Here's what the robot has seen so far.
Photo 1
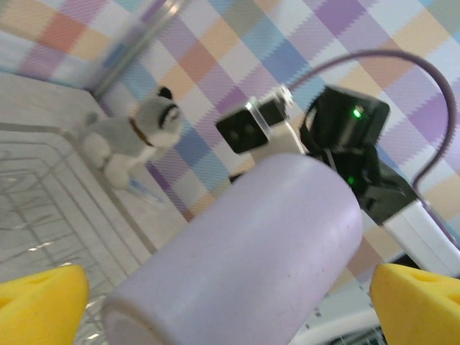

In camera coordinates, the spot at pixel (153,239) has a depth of 0.63 metres.
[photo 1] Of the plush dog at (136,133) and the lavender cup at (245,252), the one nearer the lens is the lavender cup.
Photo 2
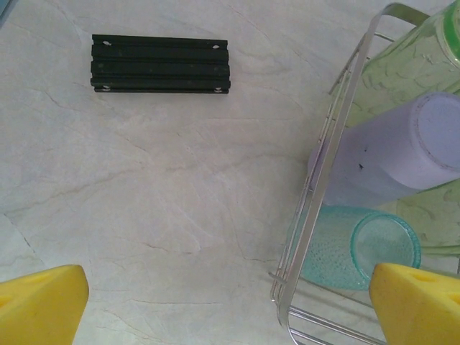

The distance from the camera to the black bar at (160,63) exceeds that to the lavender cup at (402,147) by 0.13 metres.
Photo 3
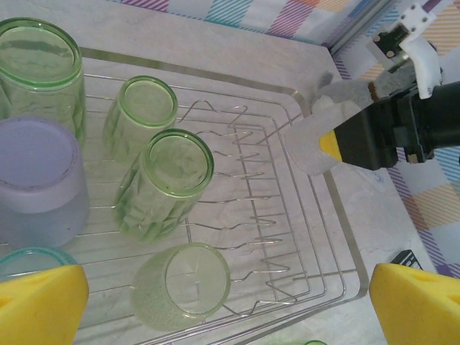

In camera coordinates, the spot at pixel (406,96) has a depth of 0.24 metres.
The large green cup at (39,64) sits 0.20 metres from the camera.
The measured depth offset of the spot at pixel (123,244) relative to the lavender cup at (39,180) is 0.15 metres.
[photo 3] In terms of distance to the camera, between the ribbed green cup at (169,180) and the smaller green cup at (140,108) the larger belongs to the smaller green cup.
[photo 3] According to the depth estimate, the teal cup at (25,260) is 0.19 metres from the camera.
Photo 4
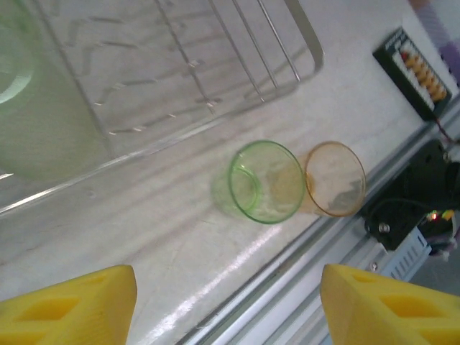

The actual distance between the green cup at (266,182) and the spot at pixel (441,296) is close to 0.26 metres.
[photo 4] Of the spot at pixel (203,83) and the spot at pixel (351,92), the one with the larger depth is the spot at pixel (351,92).
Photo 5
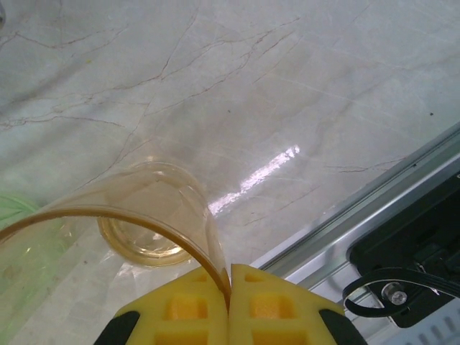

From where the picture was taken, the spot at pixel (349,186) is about 0.16 metres away.
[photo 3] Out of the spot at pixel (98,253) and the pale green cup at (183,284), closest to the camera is the pale green cup at (183,284).
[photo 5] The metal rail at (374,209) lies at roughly 0.17 metres from the camera.
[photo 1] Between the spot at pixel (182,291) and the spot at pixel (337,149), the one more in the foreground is the spot at pixel (182,291).
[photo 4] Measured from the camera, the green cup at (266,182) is 0.33 metres away.
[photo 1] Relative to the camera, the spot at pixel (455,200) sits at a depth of 0.68 metres.
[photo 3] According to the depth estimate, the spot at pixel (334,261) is 0.48 metres from the camera.
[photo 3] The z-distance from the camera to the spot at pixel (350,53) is 0.80 metres.
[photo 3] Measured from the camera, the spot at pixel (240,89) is 0.55 metres away.
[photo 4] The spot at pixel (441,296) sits 0.07 metres from the camera.
